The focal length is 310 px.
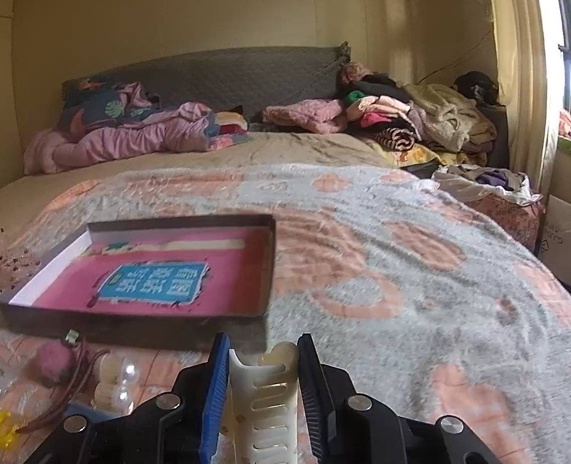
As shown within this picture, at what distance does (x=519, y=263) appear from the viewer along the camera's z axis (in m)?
0.359

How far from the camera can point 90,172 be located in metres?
1.137

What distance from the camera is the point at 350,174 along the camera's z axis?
0.779m

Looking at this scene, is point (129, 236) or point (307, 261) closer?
point (307, 261)

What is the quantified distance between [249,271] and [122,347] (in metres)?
0.171

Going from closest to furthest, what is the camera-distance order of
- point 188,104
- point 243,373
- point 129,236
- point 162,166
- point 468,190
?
1. point 243,373
2. point 129,236
3. point 162,166
4. point 468,190
5. point 188,104

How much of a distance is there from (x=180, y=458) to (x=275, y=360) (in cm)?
6.0

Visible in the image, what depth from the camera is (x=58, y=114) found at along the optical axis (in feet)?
6.633

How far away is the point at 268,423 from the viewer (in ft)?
0.324

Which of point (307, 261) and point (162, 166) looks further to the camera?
point (162, 166)

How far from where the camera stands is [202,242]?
42.6 centimetres

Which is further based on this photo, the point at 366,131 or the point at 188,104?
the point at 366,131

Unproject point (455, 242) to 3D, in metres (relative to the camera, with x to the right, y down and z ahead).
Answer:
(0.257, 0.009, 0.418)

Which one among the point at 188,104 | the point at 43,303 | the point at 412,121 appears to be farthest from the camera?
the point at 412,121

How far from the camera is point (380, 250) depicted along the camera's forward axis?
0.403 meters

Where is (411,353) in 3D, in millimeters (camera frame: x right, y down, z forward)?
(106, 98, 229)

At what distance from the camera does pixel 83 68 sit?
6.237ft

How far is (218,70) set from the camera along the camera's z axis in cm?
190.3

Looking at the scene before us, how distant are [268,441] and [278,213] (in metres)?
0.451

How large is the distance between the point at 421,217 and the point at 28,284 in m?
0.607

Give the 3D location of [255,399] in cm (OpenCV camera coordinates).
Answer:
(-1.0, 6.0, 10.1)

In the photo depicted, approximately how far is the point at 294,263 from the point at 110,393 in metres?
0.251

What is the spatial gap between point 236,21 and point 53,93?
1.659 m
